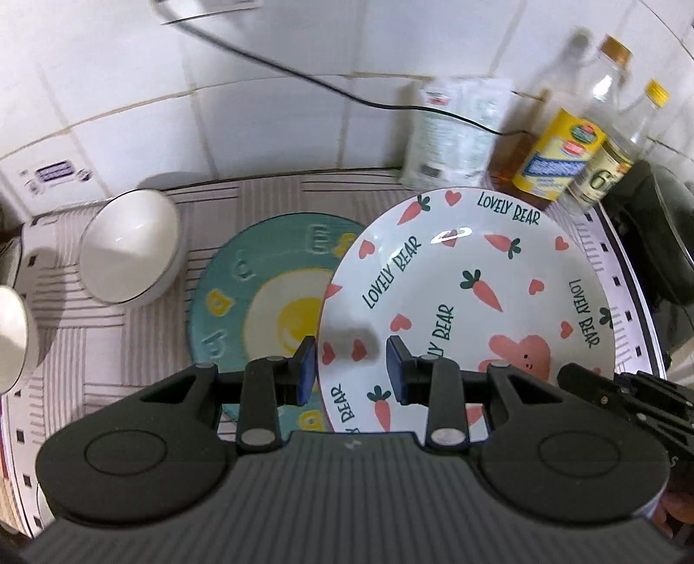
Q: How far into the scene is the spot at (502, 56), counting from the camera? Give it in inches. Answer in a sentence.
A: Seen from the camera, the spot at (502, 56) lies at a depth of 9.9 in.
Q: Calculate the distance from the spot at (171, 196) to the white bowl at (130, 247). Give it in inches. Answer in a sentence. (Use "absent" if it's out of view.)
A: The actual distance between the spot at (171, 196) and the white bowl at (130, 247) is close to 3.1 in.
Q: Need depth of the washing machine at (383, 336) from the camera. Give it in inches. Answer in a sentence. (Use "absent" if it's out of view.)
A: absent
